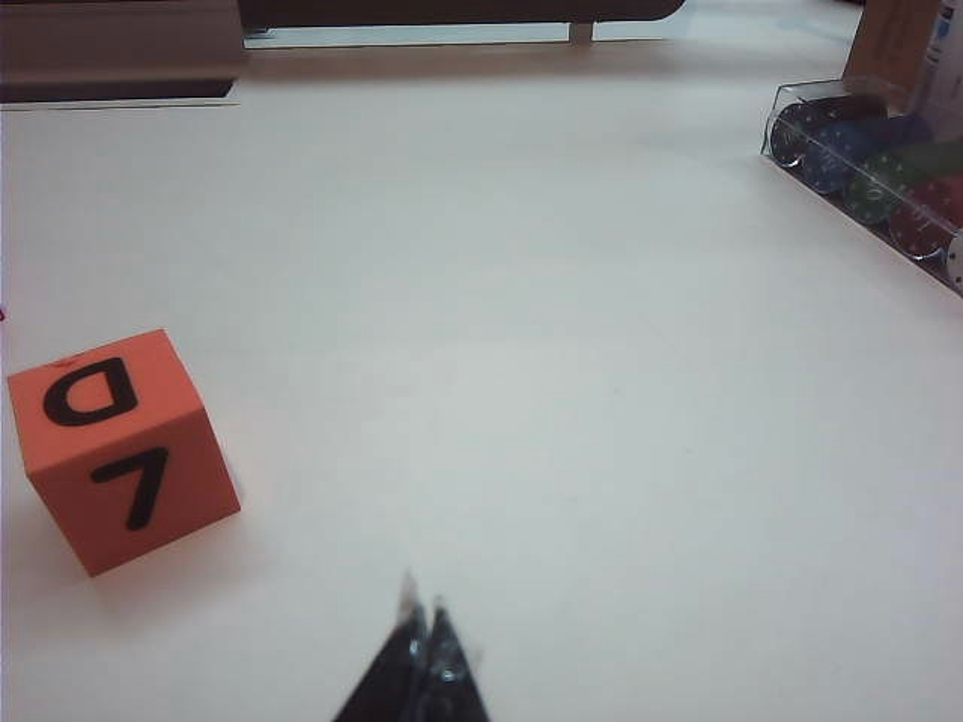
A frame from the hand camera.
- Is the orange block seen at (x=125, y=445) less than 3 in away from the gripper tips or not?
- No.
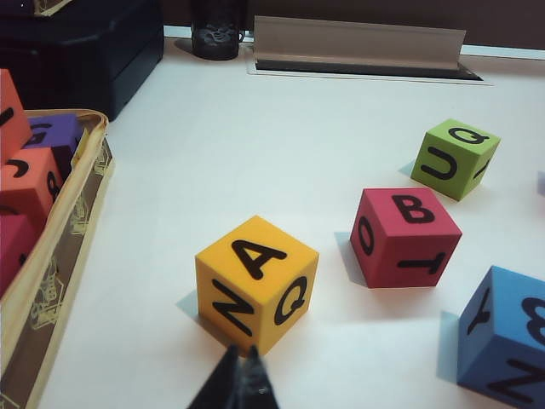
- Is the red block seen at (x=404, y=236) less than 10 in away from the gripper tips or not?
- Yes.
